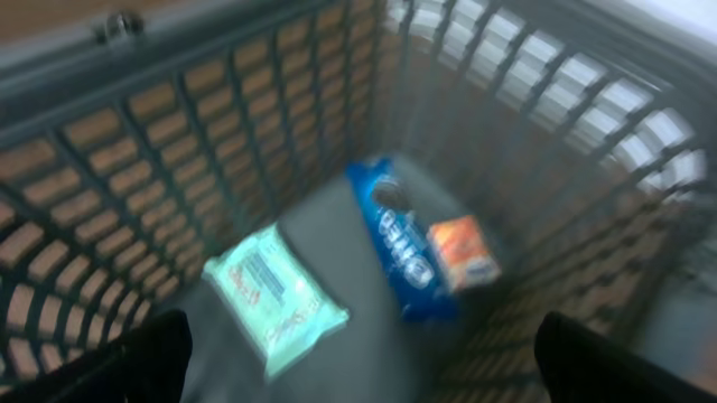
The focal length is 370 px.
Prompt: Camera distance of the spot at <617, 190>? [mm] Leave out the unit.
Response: 278

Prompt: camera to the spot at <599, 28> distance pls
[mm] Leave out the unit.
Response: 245

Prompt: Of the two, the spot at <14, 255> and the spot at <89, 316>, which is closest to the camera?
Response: spot at <14, 255>

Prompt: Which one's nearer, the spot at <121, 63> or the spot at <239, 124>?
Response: spot at <121, 63>

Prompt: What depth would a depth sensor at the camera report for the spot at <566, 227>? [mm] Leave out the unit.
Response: 335

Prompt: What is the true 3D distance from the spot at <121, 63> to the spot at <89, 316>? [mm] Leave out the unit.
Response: 194

